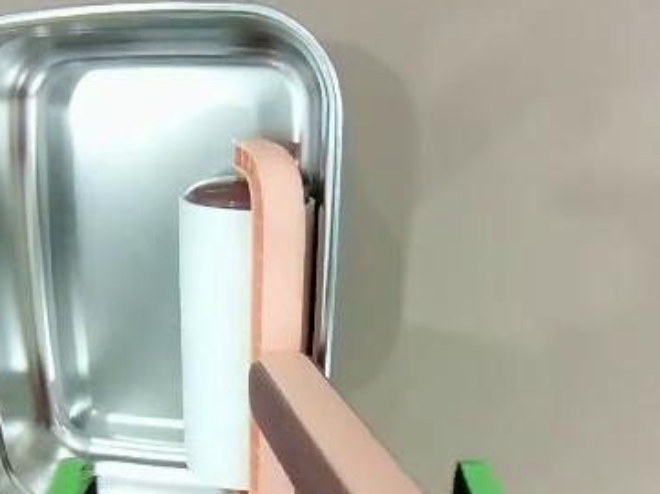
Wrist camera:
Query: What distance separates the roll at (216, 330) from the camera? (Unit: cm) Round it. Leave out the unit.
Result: 20
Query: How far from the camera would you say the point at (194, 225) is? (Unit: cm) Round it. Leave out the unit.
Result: 20
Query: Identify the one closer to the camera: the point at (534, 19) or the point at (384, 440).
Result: point at (534, 19)
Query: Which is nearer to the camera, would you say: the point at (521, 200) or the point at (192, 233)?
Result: point at (192, 233)
